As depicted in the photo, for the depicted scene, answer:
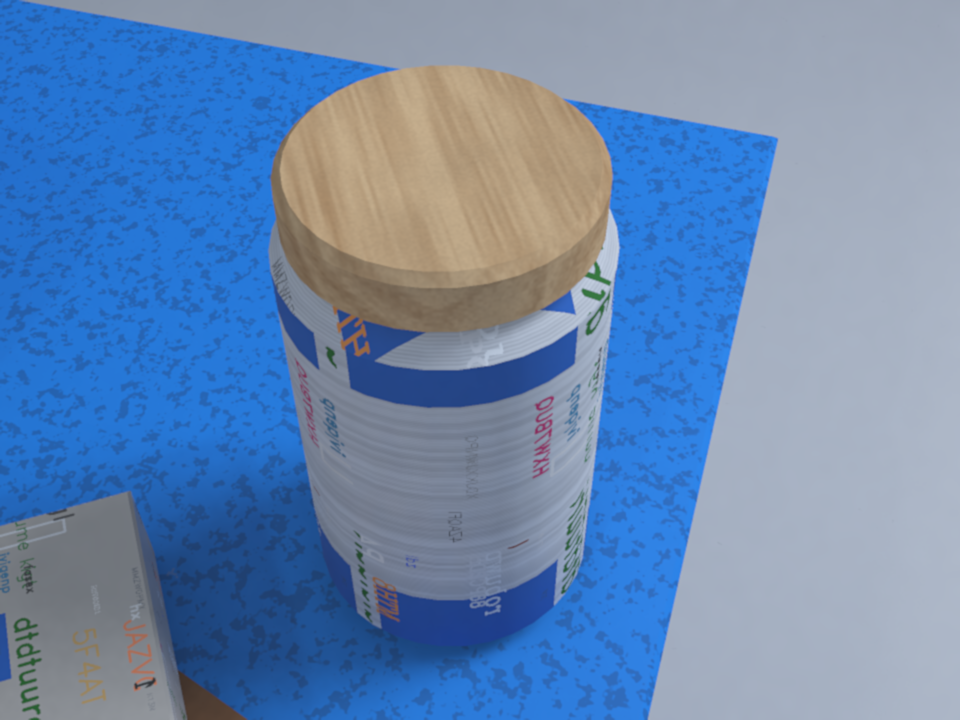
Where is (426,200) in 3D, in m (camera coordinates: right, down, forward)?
(-0.010, -0.029, 0.215)

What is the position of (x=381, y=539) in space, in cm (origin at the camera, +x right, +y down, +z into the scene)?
(-2.2, 3.9, 26.2)

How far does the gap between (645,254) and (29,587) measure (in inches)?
8.46

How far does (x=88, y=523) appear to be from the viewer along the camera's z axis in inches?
11.27

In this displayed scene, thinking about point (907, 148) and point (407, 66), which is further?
point (407, 66)

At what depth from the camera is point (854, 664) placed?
0.95m

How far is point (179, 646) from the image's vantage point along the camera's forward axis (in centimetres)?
29.8

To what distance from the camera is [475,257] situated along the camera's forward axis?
8.06 inches

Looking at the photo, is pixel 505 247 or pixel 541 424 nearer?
pixel 505 247

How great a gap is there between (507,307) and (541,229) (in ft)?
0.05

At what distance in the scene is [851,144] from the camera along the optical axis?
1383mm

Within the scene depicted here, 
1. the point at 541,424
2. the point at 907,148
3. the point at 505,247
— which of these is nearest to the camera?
the point at 505,247

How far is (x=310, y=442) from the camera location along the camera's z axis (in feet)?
0.84

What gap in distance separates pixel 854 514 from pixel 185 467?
0.82 meters

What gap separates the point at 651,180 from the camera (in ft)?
1.37

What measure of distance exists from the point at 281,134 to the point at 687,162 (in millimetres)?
146

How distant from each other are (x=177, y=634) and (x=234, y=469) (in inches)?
2.04

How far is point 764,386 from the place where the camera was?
3.741ft

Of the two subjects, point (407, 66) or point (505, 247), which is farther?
point (407, 66)

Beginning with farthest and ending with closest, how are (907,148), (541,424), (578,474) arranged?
(907,148) → (578,474) → (541,424)

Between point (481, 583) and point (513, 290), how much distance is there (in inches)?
3.53

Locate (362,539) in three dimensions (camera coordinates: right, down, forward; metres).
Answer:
(-0.026, 0.040, 0.266)

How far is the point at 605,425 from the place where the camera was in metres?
0.34
